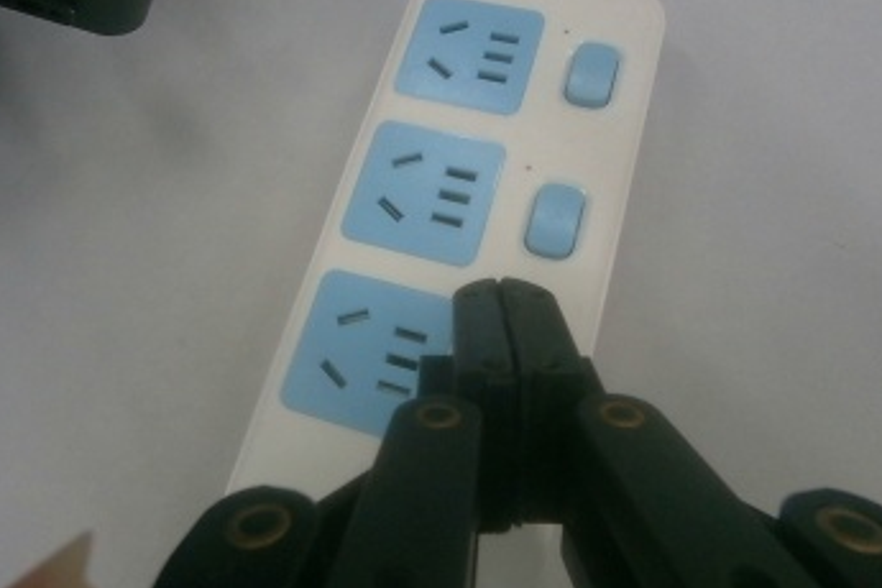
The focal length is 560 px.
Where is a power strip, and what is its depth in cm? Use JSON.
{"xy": [484, 187], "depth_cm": 13.6}
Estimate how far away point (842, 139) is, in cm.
16.3
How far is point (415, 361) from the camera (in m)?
0.12
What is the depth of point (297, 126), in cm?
18.0
